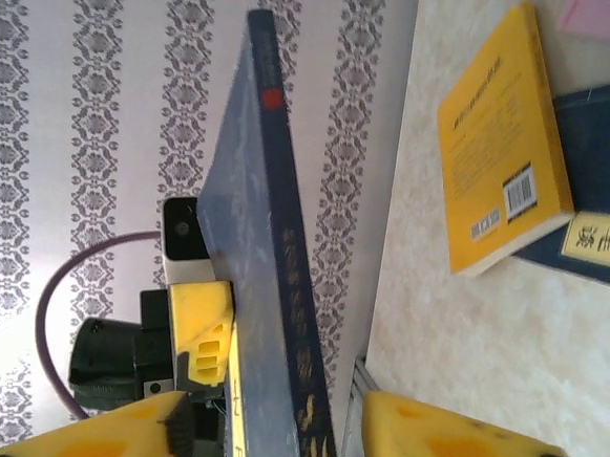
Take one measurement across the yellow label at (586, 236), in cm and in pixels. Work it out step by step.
True size ≈ 3.3 cm
Edge pixels: (585, 261), (587, 213)
Size in the image = sqrt((587 - 585)^2 + (261 - 213)^2) = 48 px
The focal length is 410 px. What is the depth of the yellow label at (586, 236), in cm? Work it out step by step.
Distance from the camera = focal length * true size / size in the image = 410 * 3.3 / 48 = 28.2 cm
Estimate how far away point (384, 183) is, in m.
0.70
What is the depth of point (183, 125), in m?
0.66
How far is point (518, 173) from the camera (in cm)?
32.9
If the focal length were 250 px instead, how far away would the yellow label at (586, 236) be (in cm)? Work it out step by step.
Distance from the camera = focal length * true size / size in the image = 250 * 3.3 / 48 = 17.2 cm
